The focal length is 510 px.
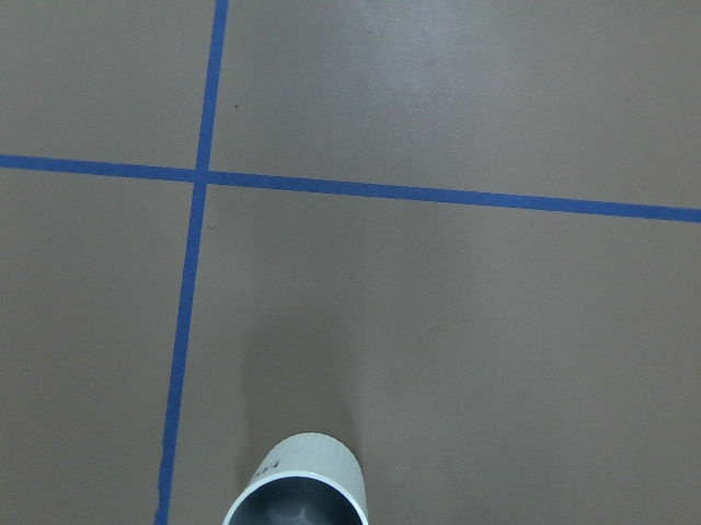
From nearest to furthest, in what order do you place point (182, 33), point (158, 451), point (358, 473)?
1. point (358, 473)
2. point (158, 451)
3. point (182, 33)

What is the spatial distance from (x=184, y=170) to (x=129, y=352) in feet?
0.475

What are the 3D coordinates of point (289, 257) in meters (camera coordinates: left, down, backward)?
(0.047, -0.003, -0.385)

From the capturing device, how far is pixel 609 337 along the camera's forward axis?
0.379 metres

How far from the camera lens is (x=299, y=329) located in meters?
0.381

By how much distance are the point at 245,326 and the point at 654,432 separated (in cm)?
31.3

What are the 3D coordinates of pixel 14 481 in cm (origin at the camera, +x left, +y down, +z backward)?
(25.0, 16.4, -37.3)

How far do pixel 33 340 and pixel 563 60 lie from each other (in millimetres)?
461

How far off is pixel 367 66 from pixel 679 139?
9.79 inches

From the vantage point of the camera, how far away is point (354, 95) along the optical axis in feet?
1.296

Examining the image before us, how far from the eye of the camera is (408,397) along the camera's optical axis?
377mm

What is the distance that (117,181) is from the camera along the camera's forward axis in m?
0.391

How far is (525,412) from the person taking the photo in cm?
37.5

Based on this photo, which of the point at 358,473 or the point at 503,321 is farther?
the point at 503,321

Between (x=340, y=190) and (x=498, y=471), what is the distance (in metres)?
0.240

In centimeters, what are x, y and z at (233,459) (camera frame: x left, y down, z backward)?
(8.7, 14.7, -37.4)

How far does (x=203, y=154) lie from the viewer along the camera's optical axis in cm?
39.2

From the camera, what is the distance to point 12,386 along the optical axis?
0.379 m

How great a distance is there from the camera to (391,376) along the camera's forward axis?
0.378 metres

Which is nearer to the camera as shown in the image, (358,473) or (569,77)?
(358,473)

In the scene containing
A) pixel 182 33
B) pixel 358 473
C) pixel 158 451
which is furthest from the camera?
pixel 182 33

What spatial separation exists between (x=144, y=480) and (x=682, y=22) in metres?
0.545
